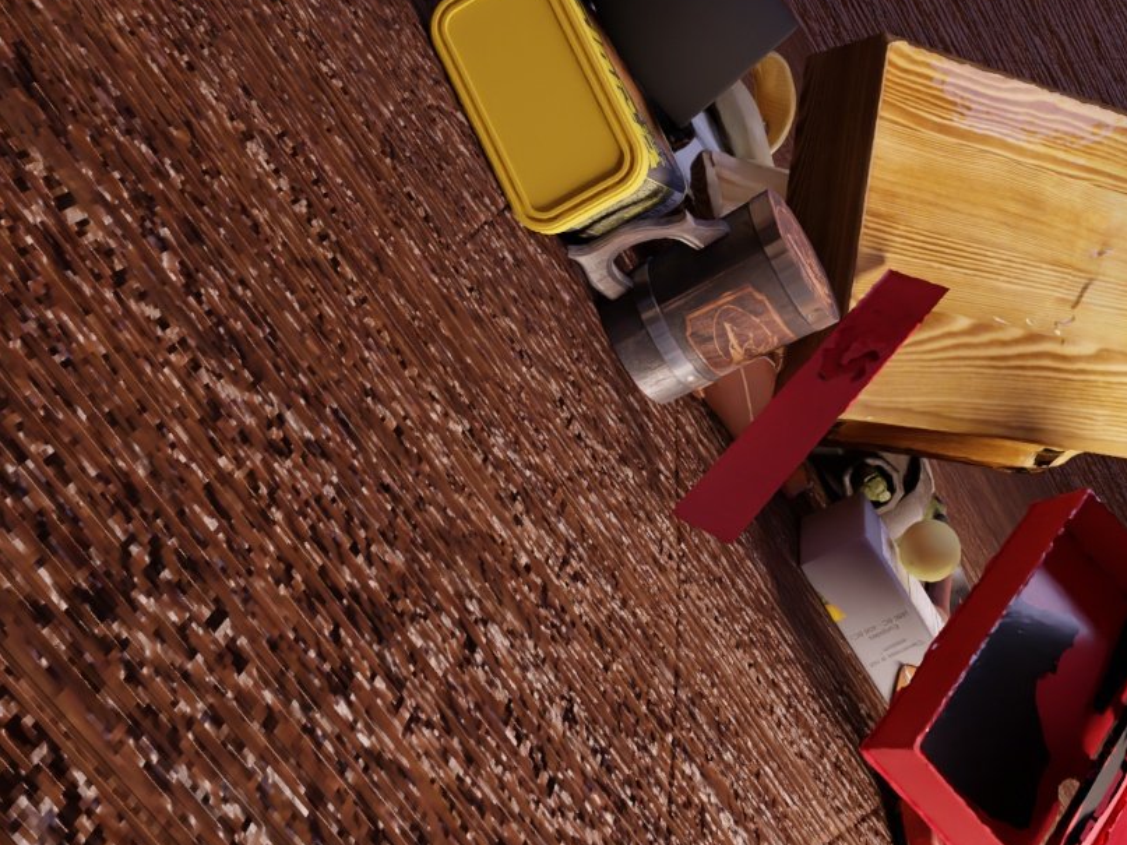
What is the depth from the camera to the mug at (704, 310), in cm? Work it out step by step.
Edge pixels: (614, 353), (813, 250)
True size across the line of sight ≈ 12.0 cm
Size in the image = √((813 − 614)² + (353 − 250)²) = 224 px
Focal length ≈ 1280 px
Distance = focal length × true size / size in the image = 1280 × 12.0 / 224 = 68.6 cm
